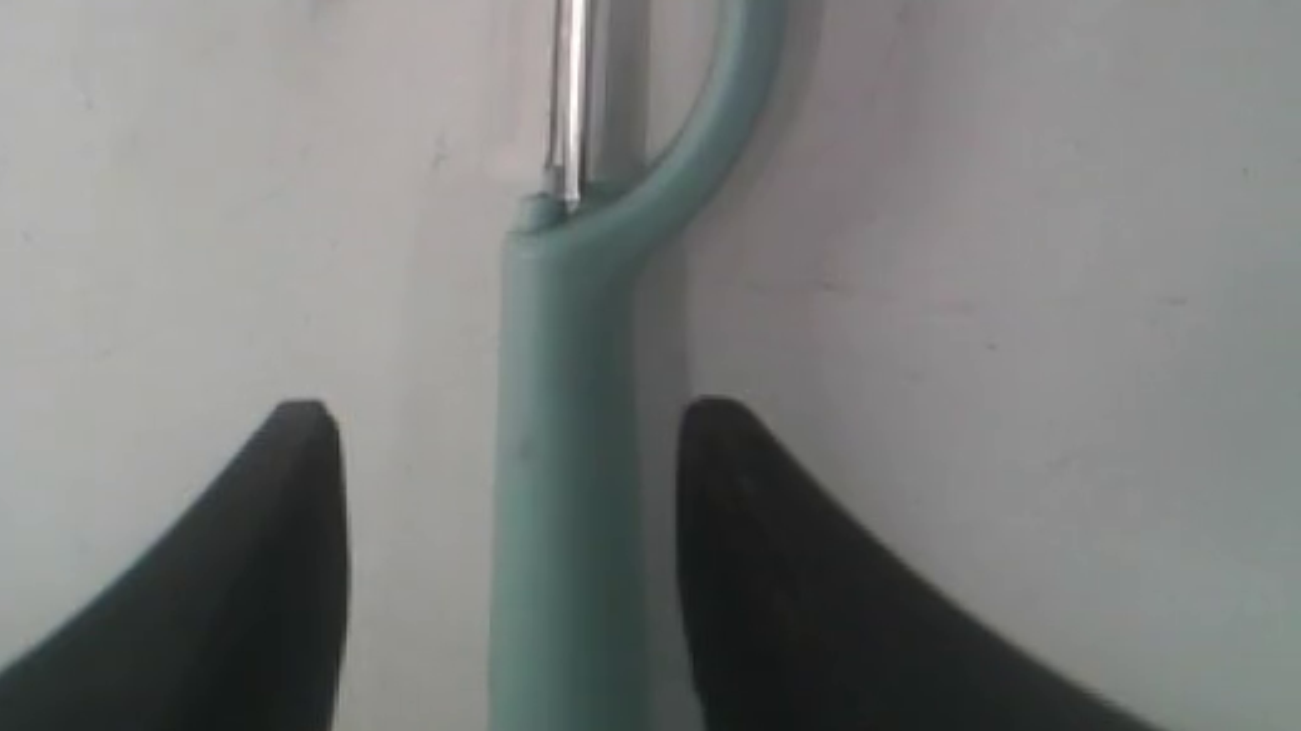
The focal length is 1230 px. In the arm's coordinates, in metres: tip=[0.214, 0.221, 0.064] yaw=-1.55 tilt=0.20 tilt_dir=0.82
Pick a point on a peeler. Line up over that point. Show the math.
Peeler: at (566, 719)
Spot straight below the gripper: (549, 379)
Error right in the picture ≈ 0.004 m
Error up in the picture ≈ -0.044 m
Picture right, in the arm's axes = (cos(yaw), sin(yaw)) = (cos(-1.55), sin(-1.55)) = (0.021, -1.000)
Picture up, in the arm's axes = (-sin(yaw), cos(yaw)) = (1.000, 0.021)
Move = error right × picture right + error up × picture up = 0.004 × (0.021, -1.000) + (-0.044) × (1.000, 0.021) = (-0.044, -0.005) m
Goal = tip + move = (0.214, 0.221) + (-0.044, -0.005) = (0.170, 0.216) m
Length of the move = √((-0.044)² + (-0.005)²) = 0.044 m
Lined up already (within 0.02 m)? 0.044 ≥ 0.02, so no
